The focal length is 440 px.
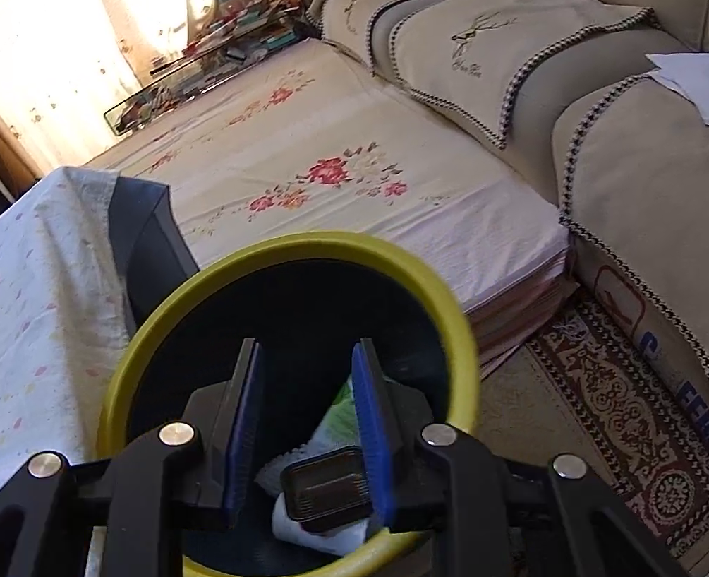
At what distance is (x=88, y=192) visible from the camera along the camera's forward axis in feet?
1.356

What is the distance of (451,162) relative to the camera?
3.386 ft

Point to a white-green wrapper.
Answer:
[342, 413]

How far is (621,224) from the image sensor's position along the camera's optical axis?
57.6cm

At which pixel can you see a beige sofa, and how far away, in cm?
[628,138], 53.4 cm

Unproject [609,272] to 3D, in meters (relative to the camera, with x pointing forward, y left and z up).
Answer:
(0.727, -0.490, 0.019)

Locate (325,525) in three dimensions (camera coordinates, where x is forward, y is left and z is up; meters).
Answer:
(0.283, 0.017, -0.173)

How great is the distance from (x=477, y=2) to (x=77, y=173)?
41.51 inches

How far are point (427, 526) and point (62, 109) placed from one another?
300.4 cm

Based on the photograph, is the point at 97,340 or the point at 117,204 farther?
the point at 117,204

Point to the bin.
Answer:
(140,349)

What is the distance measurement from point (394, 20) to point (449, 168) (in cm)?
55.7

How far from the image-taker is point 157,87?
2.107 metres

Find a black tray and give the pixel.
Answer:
[328, 484]

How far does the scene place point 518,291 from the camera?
0.798 m

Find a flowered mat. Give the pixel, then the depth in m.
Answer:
(310,152), 1.283 m

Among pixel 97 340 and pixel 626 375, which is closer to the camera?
pixel 97 340

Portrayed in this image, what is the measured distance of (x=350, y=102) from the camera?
4.623 feet

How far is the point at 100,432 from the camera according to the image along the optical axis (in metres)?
0.228

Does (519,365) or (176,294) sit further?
(519,365)

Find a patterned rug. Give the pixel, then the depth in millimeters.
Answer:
(628, 420), 710 millimeters

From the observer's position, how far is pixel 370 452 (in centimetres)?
8.6

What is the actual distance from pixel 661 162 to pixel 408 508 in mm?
638
